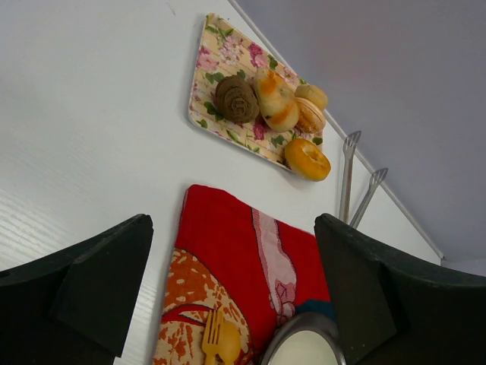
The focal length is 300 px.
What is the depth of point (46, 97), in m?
0.302
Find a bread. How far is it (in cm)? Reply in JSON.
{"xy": [279, 108], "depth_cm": 45.3}
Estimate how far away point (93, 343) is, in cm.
9.3
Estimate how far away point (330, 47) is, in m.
0.564
